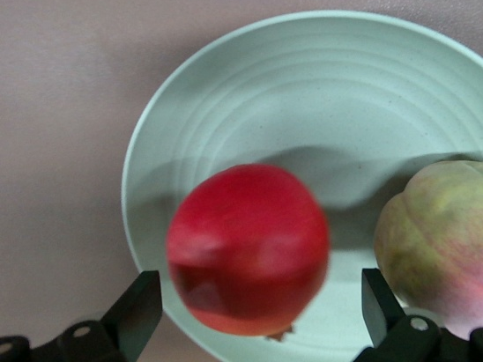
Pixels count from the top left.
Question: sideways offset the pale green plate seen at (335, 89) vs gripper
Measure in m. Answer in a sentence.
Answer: To line the gripper up with the pale green plate seen at (335, 89), it needs to move 0.037 m to the right.

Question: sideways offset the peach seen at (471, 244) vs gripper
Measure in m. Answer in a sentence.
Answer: To line the gripper up with the peach seen at (471, 244), it needs to move 0.080 m to the right.

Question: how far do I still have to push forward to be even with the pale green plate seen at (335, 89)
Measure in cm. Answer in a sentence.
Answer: Ignoring sideways offset, the pale green plate seen at (335, 89) is ahead of the fingertips along the gripper's axis by 1.9 cm.

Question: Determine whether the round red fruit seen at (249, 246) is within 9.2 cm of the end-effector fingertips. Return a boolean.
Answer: True

